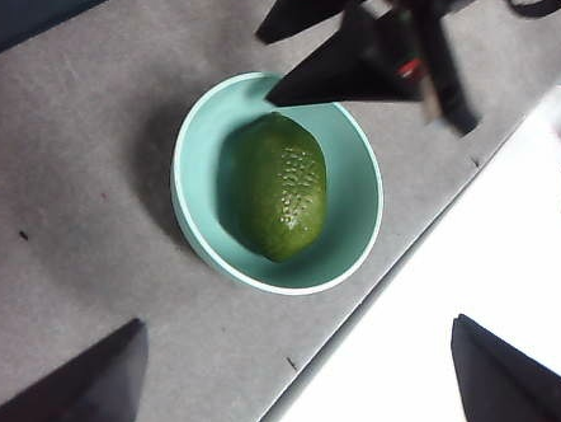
distance the surface at (210, 290) and the surface at (3, 323) Around 103 mm.
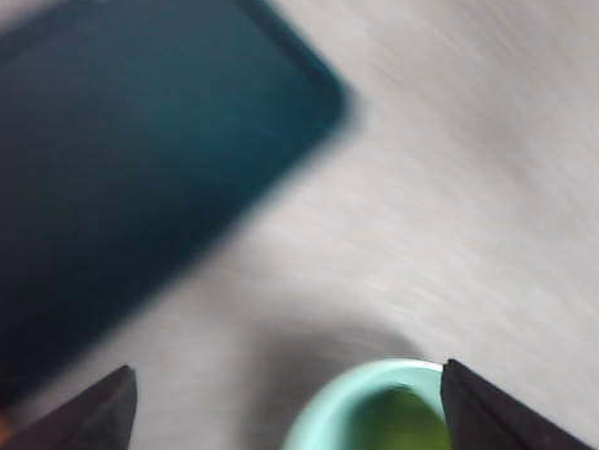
distance the surface at (481, 323) and the surface at (121, 444) Around 263 mm.
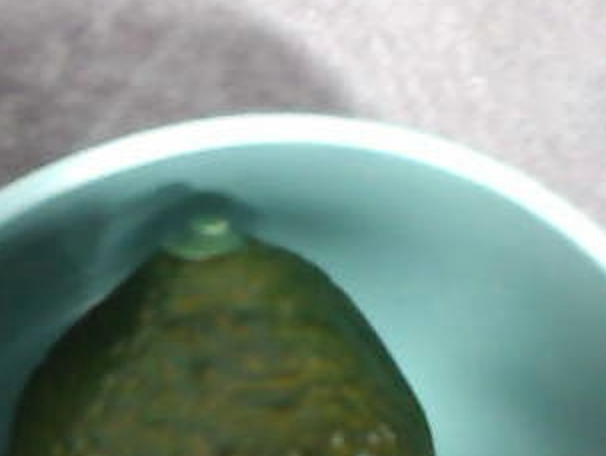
distance the surface at (199, 15) and the surface at (261, 111) Around 19 mm.
